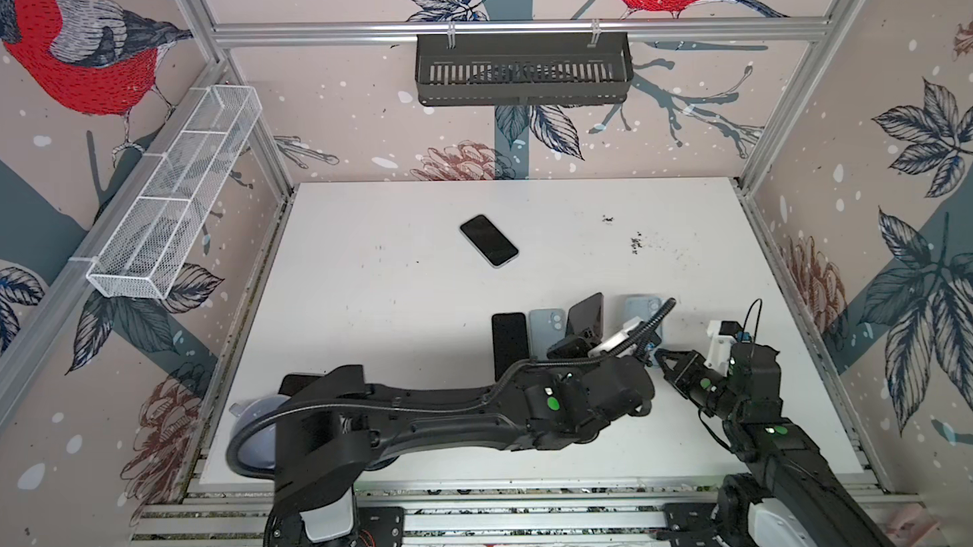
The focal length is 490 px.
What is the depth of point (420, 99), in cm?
94.5
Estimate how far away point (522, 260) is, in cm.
108.9
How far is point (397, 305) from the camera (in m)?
1.023
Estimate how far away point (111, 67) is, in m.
0.746
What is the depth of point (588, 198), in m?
1.238
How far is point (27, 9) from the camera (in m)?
0.609
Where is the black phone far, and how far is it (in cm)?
(495, 246), 114.7 cm
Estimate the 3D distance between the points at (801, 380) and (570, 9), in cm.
84.4
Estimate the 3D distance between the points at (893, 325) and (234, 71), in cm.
132.8
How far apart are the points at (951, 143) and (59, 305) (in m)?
1.225
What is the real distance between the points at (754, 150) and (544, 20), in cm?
64.7
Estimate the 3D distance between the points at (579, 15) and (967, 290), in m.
0.768
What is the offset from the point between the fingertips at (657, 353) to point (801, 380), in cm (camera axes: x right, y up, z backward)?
29.2, -6.4, -5.0
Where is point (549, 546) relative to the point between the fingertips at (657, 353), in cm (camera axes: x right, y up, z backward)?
-21.0, -25.6, 13.8
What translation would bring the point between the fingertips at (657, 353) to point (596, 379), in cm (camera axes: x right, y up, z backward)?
-17.7, 5.1, 31.0
